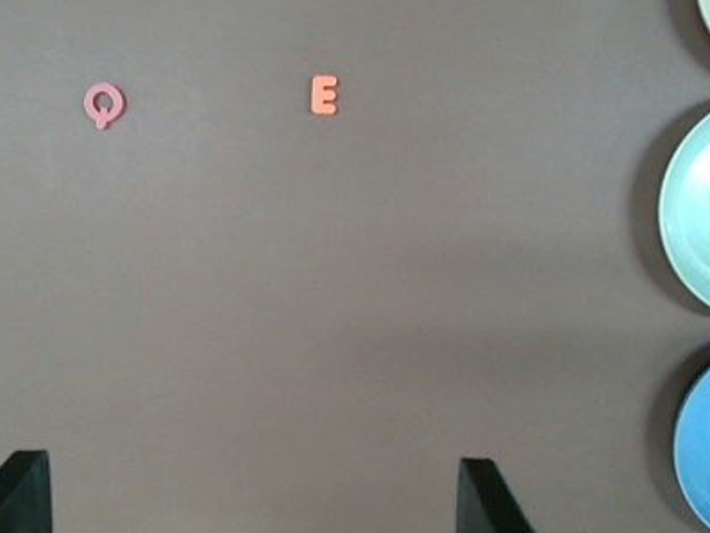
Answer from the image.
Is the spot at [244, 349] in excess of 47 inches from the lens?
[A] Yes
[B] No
B

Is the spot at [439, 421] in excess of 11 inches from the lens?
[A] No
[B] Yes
B

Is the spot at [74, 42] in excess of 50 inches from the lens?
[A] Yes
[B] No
B

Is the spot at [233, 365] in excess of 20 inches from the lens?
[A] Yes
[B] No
A

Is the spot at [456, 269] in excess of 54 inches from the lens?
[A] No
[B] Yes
A

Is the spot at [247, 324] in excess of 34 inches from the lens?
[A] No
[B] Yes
A

